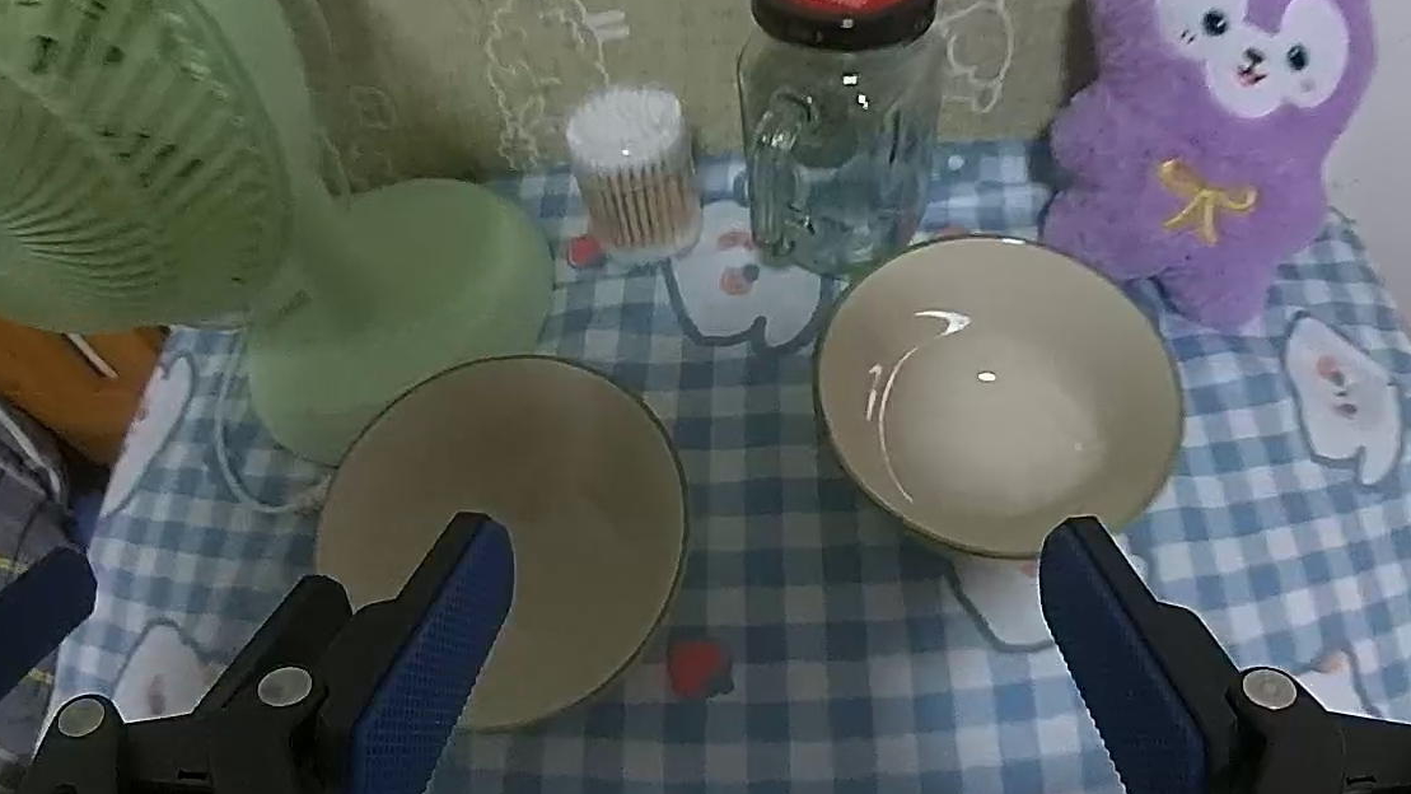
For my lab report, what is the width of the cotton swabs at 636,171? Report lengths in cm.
5.2 centimeters
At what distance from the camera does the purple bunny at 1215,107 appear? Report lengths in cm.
27.7 centimeters
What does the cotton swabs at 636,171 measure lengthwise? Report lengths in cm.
8.1 centimeters
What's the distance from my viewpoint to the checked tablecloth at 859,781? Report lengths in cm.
23.3 centimeters
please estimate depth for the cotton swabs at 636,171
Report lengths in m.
0.331 meters
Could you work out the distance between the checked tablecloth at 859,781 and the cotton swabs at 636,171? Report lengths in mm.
257 millimeters
